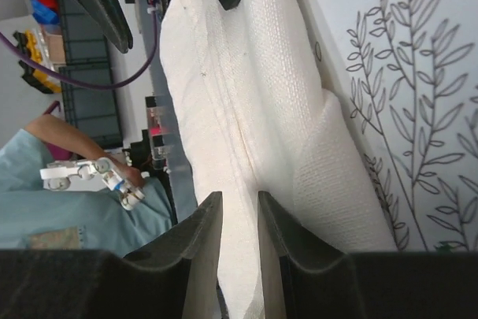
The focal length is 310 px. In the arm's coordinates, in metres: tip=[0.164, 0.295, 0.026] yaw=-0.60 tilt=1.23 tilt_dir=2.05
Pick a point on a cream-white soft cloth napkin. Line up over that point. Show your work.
Cream-white soft cloth napkin: pixel (262, 128)
Going straight down, the gripper lands at: (251, 196)
Offset right in the image ≈ 0.010 m
Offset up in the image ≈ 0.037 m
Image right, in the arm's axes = (cos(yaw), sin(yaw)) = (cos(-0.60), sin(-0.60)) = (0.825, -0.565)
Image up, in the arm's axes = (-sin(yaw), cos(yaw)) = (0.565, 0.825)
Move = offset right · image right + offset up · image up = 0.010 · (0.825, -0.565) + 0.037 · (0.565, 0.825) = (0.029, 0.025) m
Target = tip + move = (0.164, 0.295) + (0.029, 0.025) = (0.193, 0.320) m
Distance to move = √(0.029² + 0.025²) = 0.038 m
Already lined up (within 0.02 m)? 0.038 ≥ 0.02, so no
